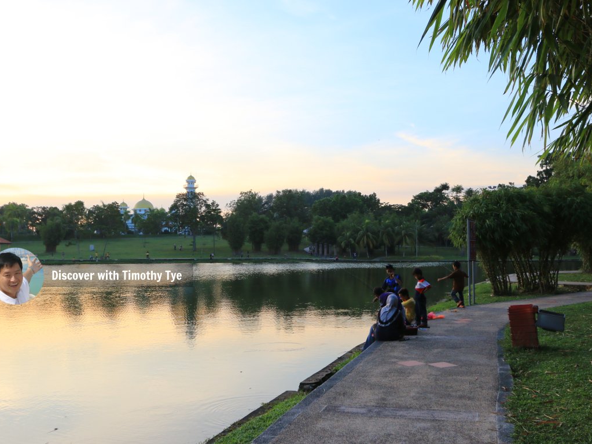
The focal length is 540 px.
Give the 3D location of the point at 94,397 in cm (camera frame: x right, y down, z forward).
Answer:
(-372, 324, 1008)

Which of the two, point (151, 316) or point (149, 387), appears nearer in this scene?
point (149, 387)

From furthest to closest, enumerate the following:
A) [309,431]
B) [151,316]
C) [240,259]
[240,259], [151,316], [309,431]

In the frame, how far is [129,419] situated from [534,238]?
1467cm

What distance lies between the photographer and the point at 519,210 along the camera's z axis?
18150 mm

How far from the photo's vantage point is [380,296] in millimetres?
10130

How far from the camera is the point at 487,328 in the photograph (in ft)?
38.3

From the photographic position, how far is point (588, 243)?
2173 centimetres

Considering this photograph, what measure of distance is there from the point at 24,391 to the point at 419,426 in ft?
27.7

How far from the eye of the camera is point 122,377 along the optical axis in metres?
11.4

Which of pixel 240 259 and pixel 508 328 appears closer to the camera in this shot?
pixel 508 328

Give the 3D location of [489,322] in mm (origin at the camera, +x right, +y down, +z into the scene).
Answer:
(4521, 2349, 12554)

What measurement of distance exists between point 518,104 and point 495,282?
1486cm

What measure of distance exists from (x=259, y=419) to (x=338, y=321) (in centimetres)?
1044

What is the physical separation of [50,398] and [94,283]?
2637 cm

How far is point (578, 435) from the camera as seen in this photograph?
4931 millimetres

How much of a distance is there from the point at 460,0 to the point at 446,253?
251 ft

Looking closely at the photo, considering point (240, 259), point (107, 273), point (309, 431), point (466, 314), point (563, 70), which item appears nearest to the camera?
point (309, 431)

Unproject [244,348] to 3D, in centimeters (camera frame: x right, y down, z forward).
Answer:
(-131, 322, 1385)

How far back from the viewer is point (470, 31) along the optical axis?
5951mm

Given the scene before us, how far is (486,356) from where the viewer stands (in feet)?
28.3

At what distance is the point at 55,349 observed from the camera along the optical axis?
1432cm

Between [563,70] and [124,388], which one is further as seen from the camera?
[124,388]
